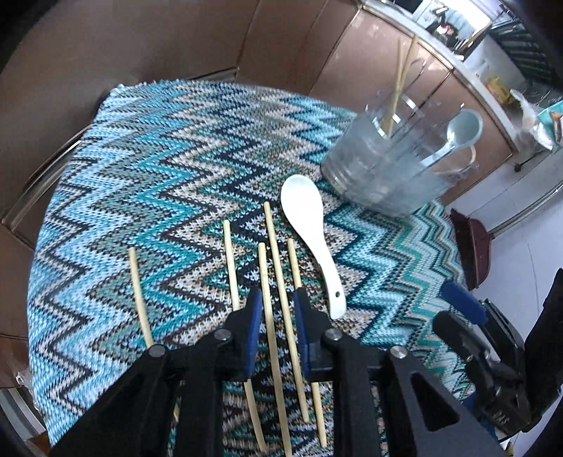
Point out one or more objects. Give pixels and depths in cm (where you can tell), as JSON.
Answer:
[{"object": "clear holder", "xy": [380, 169]}, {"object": "small tabletop", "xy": [148, 148], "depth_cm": 17.9}]

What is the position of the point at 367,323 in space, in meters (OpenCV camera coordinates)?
(0.085, 0.083, 0.181)

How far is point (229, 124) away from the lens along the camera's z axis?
22.5 centimetres

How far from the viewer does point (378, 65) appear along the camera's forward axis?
0.616m

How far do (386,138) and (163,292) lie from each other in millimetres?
216

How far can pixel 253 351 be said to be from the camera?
0.243 feet

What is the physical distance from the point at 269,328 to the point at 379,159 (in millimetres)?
170

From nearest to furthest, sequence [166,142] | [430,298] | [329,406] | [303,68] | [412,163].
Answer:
[329,406] < [412,163] < [166,142] < [430,298] < [303,68]

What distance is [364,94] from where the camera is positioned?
2.476 feet

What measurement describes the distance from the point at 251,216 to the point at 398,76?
7.60 inches

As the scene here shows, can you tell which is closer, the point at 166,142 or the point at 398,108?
the point at 398,108

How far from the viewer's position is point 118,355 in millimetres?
106

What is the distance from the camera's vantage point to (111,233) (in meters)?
0.139

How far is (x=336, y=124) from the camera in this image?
29.5 centimetres

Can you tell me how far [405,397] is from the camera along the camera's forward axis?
4.2cm

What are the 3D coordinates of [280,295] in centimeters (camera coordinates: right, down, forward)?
(0.2, 4.6, 16.4)

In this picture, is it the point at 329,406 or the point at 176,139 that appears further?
the point at 176,139

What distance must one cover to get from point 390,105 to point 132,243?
0.243 meters
